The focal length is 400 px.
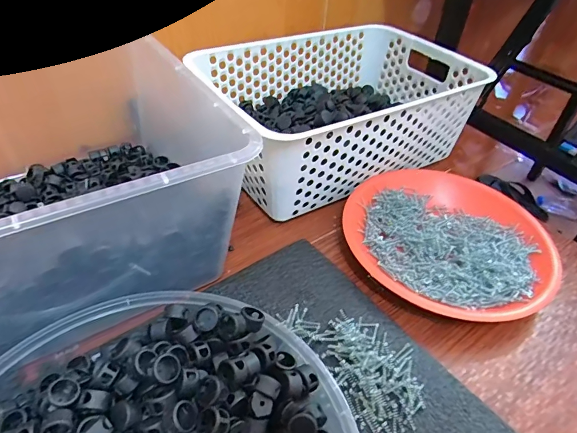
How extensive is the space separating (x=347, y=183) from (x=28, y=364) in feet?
1.031

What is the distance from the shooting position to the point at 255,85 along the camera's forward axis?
1.654 feet

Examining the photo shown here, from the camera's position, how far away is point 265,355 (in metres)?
0.253

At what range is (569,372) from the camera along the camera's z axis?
0.321 metres

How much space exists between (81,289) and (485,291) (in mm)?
313

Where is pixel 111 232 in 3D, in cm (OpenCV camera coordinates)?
(-11.3, 1.0, 25.8)

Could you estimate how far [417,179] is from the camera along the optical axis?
1.471 ft

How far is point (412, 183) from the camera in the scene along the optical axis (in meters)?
0.449

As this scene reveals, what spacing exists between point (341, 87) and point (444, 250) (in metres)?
0.305

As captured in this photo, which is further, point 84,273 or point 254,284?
point 254,284

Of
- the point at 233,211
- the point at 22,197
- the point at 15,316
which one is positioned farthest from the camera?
the point at 22,197

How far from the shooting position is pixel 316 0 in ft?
1.865

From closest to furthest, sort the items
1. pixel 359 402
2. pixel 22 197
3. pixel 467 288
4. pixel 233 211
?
1. pixel 359 402
2. pixel 233 211
3. pixel 467 288
4. pixel 22 197

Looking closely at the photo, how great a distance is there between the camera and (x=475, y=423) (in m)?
0.271

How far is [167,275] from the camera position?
1.003 feet

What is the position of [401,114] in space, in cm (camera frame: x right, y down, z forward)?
(11.0, -9.9, 39.1)

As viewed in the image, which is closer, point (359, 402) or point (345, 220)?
point (359, 402)

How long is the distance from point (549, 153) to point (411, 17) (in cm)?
30.4

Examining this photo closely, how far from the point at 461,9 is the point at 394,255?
0.460 m

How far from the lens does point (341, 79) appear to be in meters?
0.572

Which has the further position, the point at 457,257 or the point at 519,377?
the point at 457,257

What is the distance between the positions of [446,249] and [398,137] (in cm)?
12.2

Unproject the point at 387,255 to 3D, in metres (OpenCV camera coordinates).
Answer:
(0.092, 0.036, 0.373)
